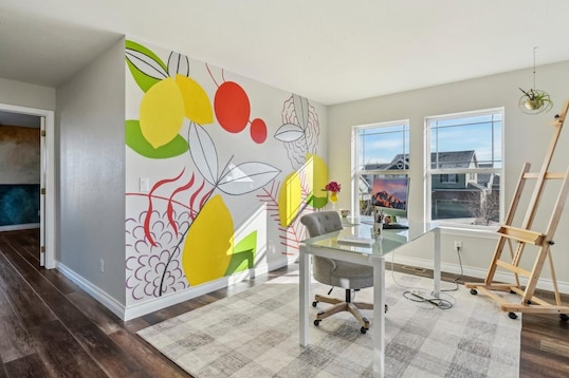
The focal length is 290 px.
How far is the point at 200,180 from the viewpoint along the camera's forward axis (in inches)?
124

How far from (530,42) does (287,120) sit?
2790mm

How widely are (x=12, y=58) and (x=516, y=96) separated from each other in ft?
18.5

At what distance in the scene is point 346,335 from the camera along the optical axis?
2.36 m

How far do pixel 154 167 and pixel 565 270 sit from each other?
4447 mm

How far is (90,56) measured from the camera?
3.01 metres

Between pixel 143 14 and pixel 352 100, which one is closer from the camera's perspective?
pixel 143 14

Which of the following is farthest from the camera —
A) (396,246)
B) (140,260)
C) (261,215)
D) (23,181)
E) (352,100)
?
(23,181)

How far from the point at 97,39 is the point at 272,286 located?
3.09 meters

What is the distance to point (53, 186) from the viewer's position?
4.04 m

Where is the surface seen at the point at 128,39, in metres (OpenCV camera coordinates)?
(-1.41, -1.35, 2.58)

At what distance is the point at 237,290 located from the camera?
328 centimetres

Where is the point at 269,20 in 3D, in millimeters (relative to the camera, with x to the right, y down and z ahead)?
(-126, -1387, 2335)

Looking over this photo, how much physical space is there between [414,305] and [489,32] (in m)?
2.60

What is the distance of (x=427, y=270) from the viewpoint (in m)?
3.95

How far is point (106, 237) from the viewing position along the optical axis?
2.88m

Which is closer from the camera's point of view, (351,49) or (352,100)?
(351,49)

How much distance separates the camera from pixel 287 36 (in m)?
2.60

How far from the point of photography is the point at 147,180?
272 centimetres

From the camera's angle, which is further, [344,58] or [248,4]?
[344,58]

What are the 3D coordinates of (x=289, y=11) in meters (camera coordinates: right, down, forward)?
(0.04, -1.38, 2.19)

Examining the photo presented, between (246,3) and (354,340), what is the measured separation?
2.69 metres

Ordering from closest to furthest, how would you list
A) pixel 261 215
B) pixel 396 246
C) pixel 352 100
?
pixel 396 246, pixel 261 215, pixel 352 100
